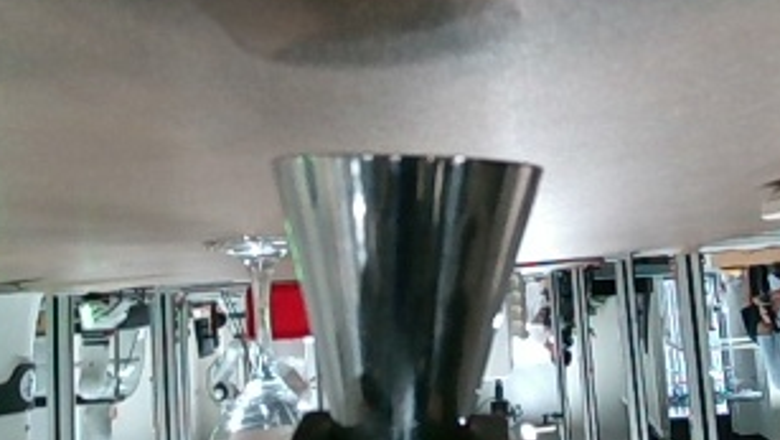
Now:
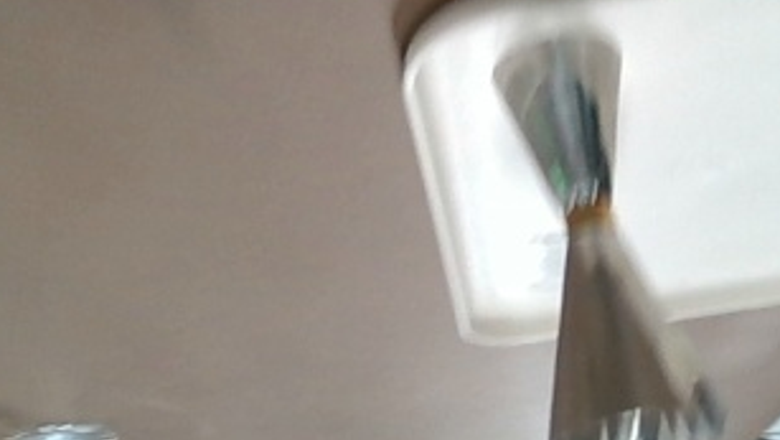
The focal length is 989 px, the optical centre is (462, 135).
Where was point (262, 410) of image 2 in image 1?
hidden
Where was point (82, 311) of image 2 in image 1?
hidden
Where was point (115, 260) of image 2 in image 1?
hidden
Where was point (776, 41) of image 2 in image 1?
out of view
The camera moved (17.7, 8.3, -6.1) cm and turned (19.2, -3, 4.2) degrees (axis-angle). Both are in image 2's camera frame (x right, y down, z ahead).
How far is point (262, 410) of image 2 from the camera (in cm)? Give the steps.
In image 1: hidden, so can't triangulate
Depth ≈ 64.0 cm
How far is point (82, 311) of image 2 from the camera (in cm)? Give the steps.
In image 1: hidden, so can't triangulate
Depth ≈ 44.1 cm
